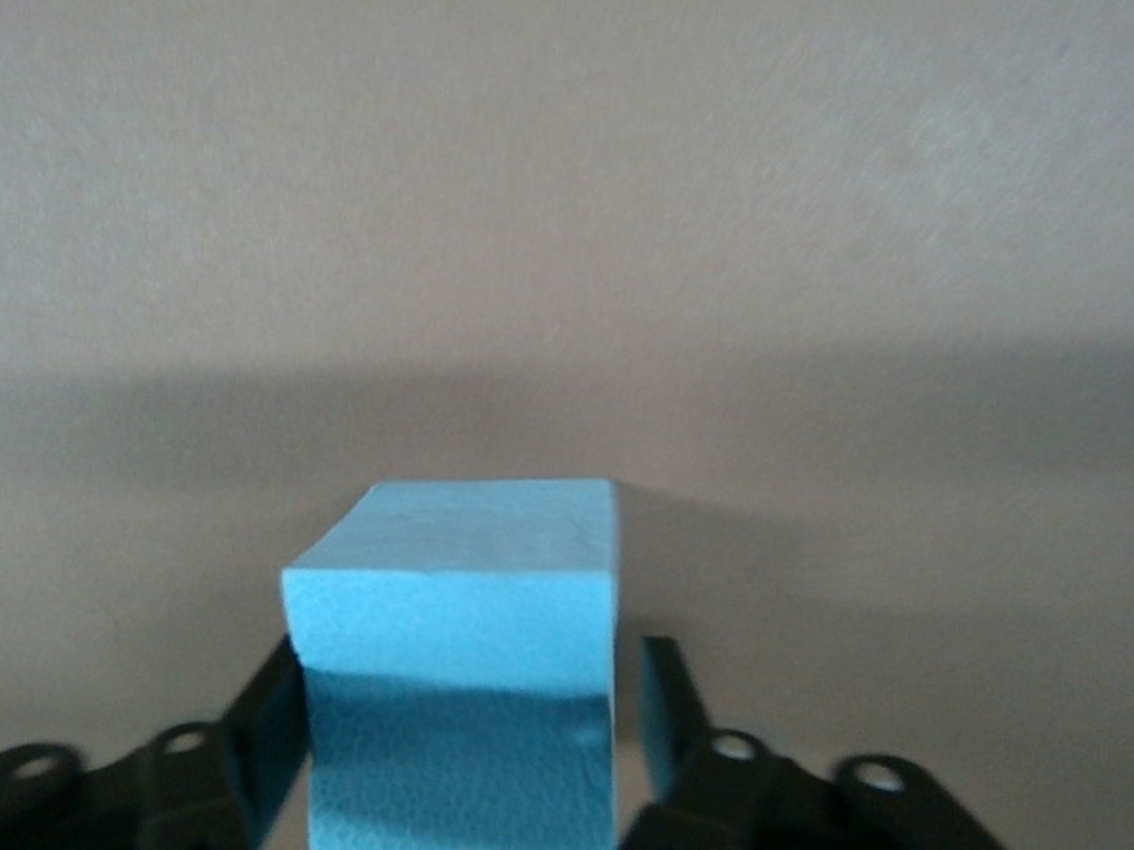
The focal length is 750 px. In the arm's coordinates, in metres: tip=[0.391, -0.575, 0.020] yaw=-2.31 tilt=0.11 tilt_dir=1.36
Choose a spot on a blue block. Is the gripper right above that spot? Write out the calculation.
Blue block: pixel (453, 609)
Spot straight below the gripper: (480, 696)
Offset right in the picture ≈ 0.000 m
Offset up in the picture ≈ 0.031 m
Picture right, in the arm's axes = (cos(yaw), sin(yaw)) = (cos(-2.31), sin(-2.31)) = (-0.674, -0.739)
Picture up, in the arm's axes = (-sin(yaw), cos(yaw)) = (0.739, -0.674)
Move = offset right × picture right + offset up × picture up = 0.000 × (-0.674, -0.739) + 0.031 × (0.739, -0.674) = (0.023, -0.021) m
New position = tip + move = (0.391, -0.575) + (0.023, -0.021) = (0.414, -0.596) m
Length of the move = √(0.023² + (-0.021)²) = 0.031 m
Lined up (within 0.02 m)? 0.031 ≥ 0.02, so no
